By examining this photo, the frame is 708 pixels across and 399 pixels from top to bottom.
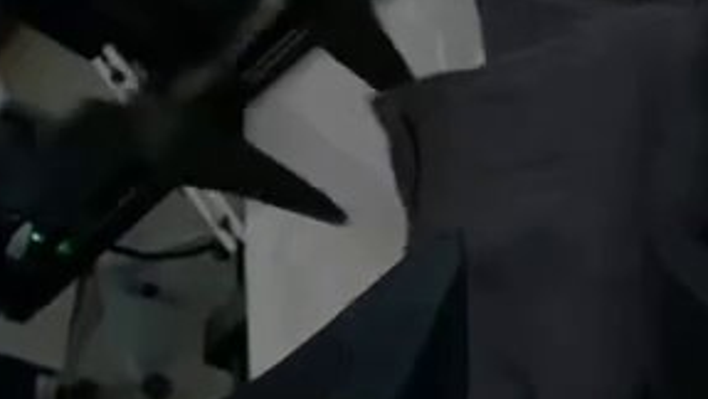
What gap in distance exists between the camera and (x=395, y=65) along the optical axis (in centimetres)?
33.3

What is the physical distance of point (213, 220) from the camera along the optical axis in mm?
548

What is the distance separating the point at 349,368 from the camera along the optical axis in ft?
0.224

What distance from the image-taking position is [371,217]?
1.412ft

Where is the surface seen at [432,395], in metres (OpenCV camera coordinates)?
(0.008, 0.019, 0.079)

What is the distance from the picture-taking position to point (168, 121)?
0.296 metres

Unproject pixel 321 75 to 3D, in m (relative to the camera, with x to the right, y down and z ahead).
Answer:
(-0.020, -0.083, 0.535)

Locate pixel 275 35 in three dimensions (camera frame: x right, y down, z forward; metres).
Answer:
(-0.053, -0.115, 0.565)

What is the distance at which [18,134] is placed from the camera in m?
0.285

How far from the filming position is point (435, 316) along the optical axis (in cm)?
7.8

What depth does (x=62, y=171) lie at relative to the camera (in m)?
0.286

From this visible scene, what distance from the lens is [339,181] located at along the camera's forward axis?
466mm

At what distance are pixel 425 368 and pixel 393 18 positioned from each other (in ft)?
1.479

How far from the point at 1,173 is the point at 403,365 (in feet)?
0.803
